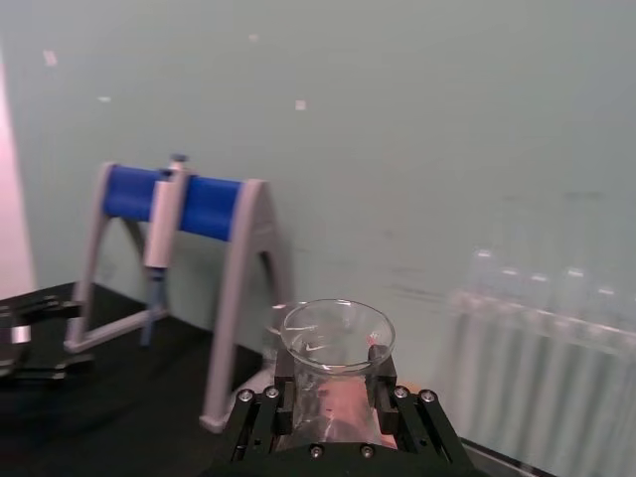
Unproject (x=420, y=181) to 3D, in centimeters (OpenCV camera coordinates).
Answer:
(11.1, -6.0, 41.2)

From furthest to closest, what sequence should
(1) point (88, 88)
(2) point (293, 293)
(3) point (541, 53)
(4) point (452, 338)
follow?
(1) point (88, 88), (2) point (293, 293), (4) point (452, 338), (3) point (541, 53)

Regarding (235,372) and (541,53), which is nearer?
(541,53)

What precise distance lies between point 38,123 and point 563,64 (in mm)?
957

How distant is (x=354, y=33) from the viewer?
42.2 cm

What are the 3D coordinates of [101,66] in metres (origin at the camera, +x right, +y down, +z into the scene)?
(-0.372, -0.301, 0.676)

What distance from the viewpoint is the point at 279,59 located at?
47.9cm

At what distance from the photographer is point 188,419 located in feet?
1.455

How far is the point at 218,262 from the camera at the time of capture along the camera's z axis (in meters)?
0.614

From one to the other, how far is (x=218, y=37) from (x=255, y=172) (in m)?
0.189

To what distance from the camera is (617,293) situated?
0.335 metres

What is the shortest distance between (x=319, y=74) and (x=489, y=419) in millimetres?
427

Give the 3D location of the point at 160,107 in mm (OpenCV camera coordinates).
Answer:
(-245, -207, 614)

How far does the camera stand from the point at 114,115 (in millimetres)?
682

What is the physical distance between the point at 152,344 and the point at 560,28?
0.630 meters

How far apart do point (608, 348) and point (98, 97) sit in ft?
2.669

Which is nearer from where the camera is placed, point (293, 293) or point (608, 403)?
point (608, 403)

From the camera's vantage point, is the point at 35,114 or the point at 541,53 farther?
the point at 35,114

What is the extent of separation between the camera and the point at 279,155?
50.7 centimetres

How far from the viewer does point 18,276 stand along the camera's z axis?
38.26 inches

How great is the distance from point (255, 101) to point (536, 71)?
0.322 m

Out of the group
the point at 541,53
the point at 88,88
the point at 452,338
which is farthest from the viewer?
the point at 88,88

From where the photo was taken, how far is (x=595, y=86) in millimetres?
318
